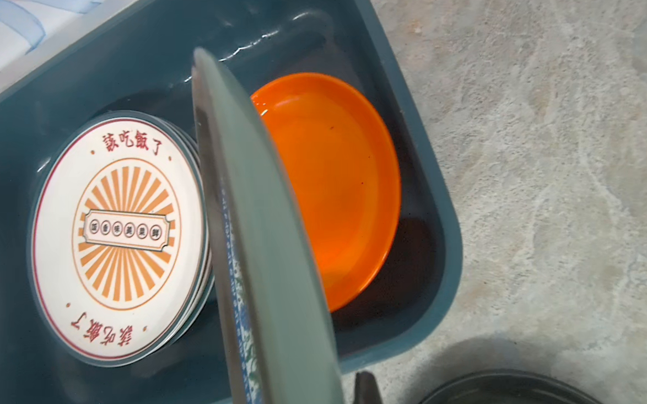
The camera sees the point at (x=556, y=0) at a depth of 24.4 cm.
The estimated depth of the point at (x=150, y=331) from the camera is 27.1 cm.
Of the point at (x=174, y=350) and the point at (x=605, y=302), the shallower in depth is the point at (x=605, y=302).
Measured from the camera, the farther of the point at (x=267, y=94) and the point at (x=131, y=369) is the point at (x=131, y=369).
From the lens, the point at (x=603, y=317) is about 22.4 cm away.
